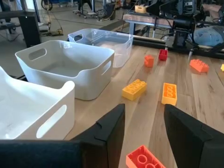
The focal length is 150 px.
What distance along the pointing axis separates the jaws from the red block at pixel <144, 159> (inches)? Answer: 2.4
